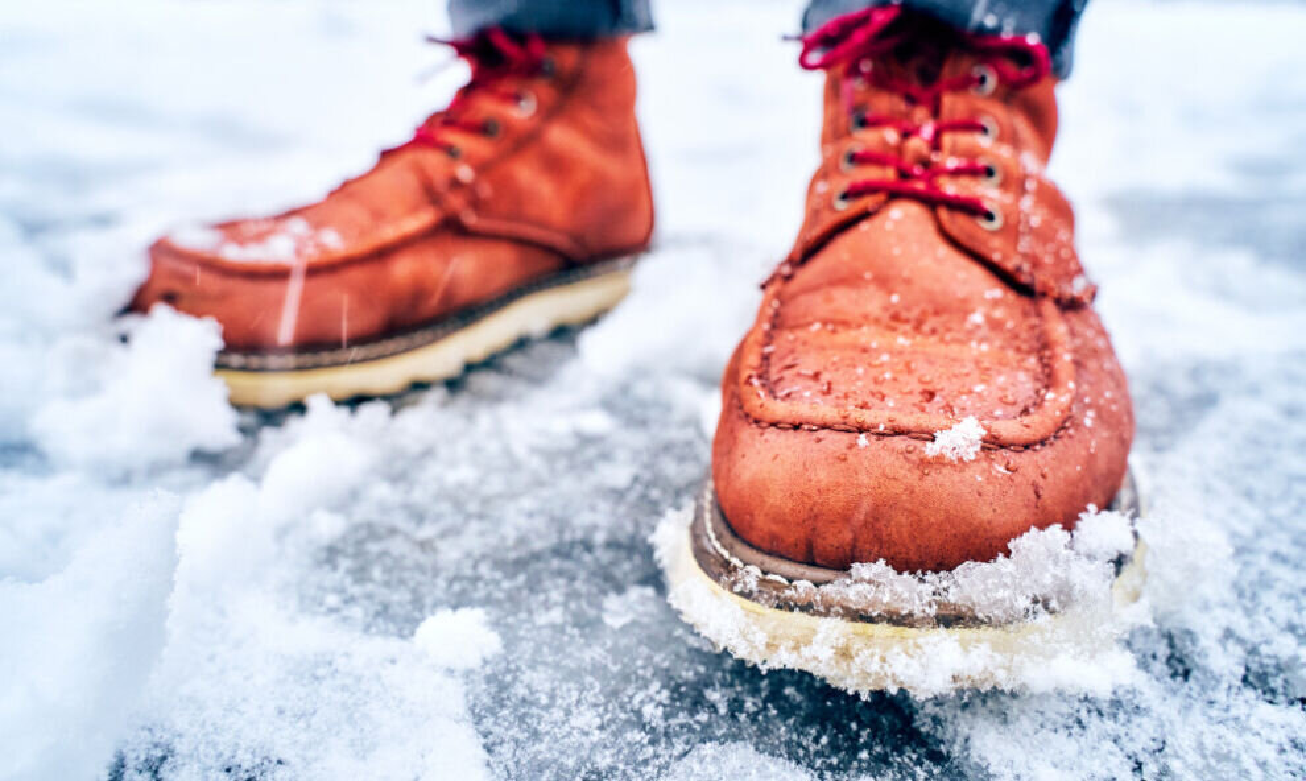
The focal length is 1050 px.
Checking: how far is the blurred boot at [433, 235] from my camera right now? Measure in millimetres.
440 millimeters or so.
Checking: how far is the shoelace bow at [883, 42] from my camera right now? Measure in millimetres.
366 millimeters or so.
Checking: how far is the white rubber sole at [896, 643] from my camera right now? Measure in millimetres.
263 millimeters or so.
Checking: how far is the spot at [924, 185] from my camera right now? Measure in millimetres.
345 millimeters or so.
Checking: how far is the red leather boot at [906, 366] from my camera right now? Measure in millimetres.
299 millimeters or so.
